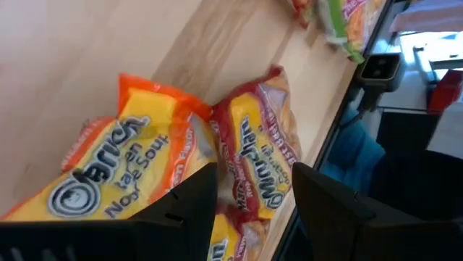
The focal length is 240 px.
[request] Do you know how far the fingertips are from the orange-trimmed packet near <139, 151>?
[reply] 77 mm.
